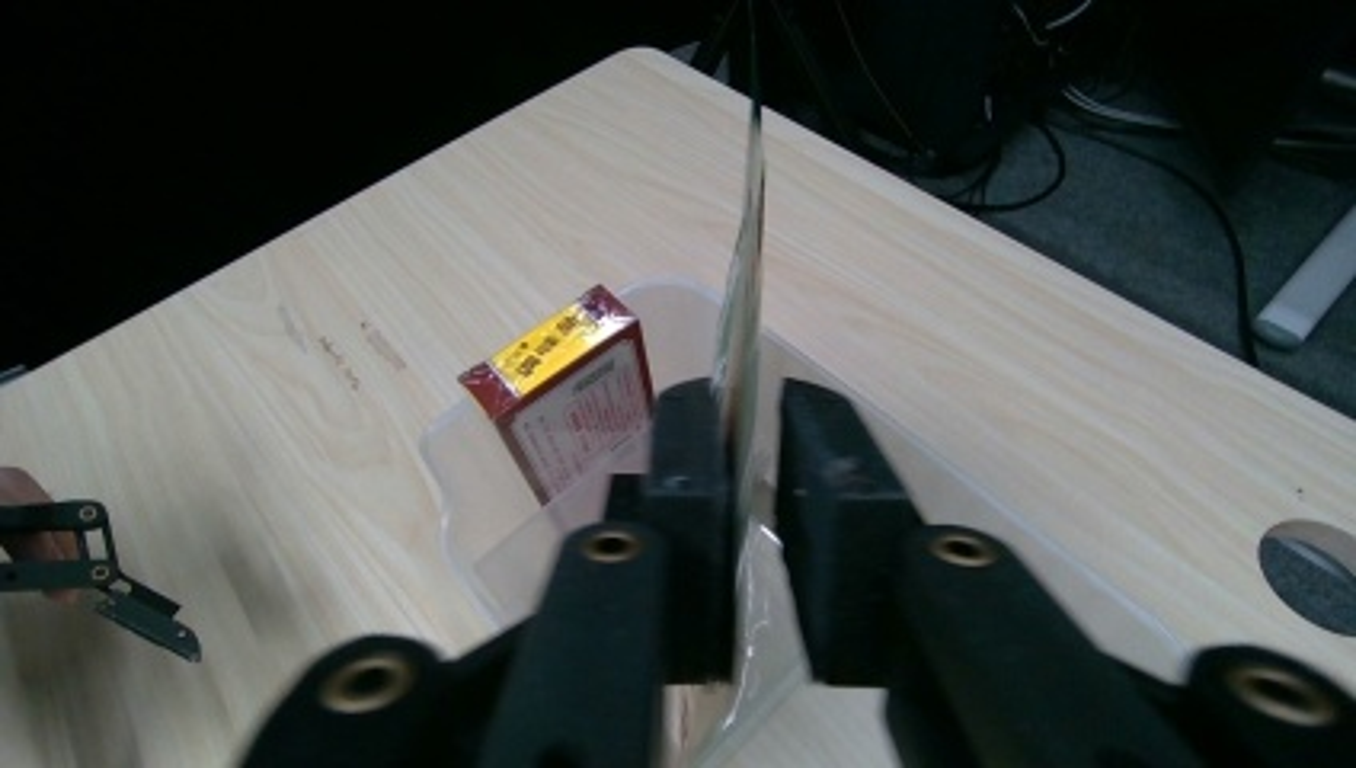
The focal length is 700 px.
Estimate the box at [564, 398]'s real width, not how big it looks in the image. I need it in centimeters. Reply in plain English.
To grasp the box at [564, 398], the gripper must open about 5.8 centimeters.
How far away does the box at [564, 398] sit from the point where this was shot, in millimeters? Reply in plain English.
The range from the camera to the box at [564, 398] is 237 millimeters.
